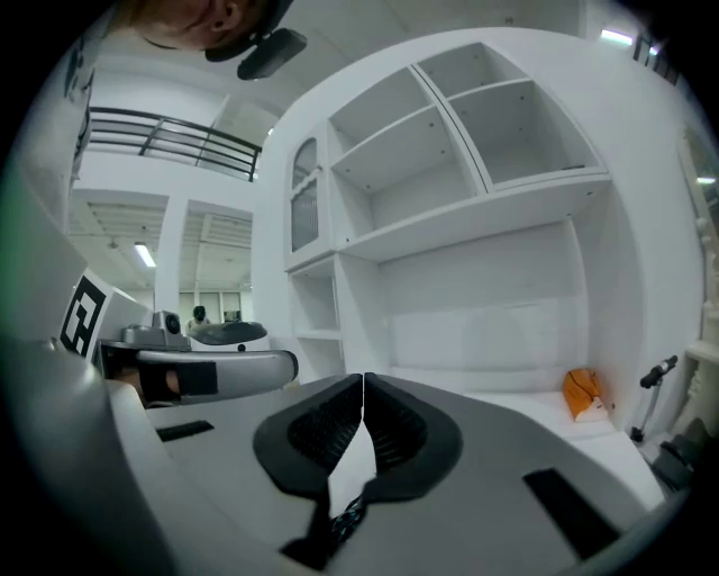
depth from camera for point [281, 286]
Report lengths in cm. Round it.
around 126 cm
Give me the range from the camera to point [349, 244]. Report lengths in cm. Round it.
around 48 cm
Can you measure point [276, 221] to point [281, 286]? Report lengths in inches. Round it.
around 24 in
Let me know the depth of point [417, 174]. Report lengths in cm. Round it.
around 60 cm
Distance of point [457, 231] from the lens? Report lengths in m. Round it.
around 0.42 m
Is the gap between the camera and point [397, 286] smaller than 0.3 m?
nope
